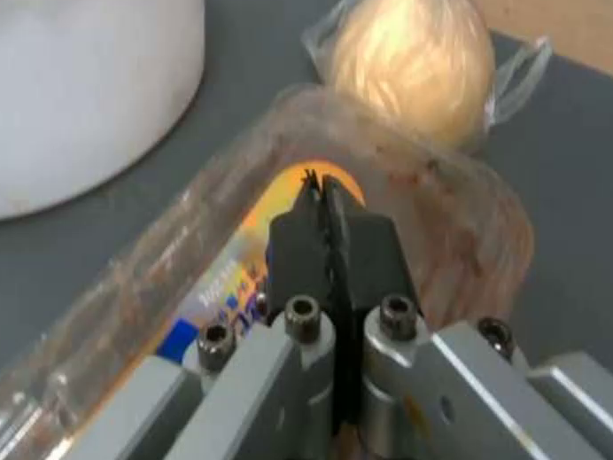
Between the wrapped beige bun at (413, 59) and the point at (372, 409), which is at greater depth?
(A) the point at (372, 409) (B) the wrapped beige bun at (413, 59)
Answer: B
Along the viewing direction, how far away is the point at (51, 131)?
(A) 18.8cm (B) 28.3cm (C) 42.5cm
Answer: A
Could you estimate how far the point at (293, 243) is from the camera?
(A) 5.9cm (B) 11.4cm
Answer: B
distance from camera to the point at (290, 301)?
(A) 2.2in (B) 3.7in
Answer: B
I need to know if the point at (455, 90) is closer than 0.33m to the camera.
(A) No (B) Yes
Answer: B
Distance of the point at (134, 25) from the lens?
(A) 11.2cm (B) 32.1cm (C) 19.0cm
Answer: C
